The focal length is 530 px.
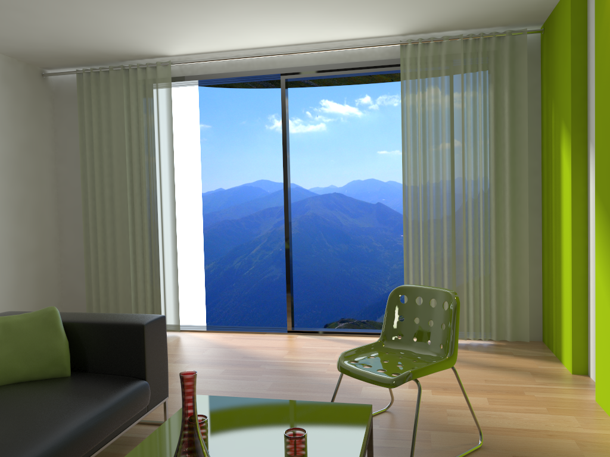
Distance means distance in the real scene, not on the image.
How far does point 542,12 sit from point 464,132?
105cm

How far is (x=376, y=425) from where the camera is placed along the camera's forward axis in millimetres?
2878

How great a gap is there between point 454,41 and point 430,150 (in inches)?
36.5

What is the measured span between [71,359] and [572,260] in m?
3.20

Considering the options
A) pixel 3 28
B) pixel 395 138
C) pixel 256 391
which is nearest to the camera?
pixel 256 391

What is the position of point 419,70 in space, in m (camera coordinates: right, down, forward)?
(0.97, -1.34, 4.49)

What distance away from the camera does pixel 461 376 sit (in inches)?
144

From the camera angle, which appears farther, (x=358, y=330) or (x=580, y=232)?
(x=358, y=330)

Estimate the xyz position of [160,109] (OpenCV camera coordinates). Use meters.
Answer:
(-1.36, -1.13, 4.99)

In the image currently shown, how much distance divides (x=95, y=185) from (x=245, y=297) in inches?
248

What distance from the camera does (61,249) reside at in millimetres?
5457

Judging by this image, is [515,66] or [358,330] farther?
[358,330]

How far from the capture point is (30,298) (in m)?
5.05

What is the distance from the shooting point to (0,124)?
4.72 metres

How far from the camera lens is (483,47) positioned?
437cm

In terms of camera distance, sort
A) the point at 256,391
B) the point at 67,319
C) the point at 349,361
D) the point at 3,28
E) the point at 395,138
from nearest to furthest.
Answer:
the point at 349,361, the point at 67,319, the point at 256,391, the point at 3,28, the point at 395,138

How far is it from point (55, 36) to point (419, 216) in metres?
3.37

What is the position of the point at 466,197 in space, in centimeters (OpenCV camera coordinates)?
(138, -27, 449)

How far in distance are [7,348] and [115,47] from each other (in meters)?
2.99

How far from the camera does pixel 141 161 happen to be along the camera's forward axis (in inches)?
199

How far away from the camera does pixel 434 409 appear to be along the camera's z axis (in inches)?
121

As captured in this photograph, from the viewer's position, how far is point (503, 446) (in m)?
2.59

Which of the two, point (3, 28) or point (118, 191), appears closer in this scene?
point (3, 28)
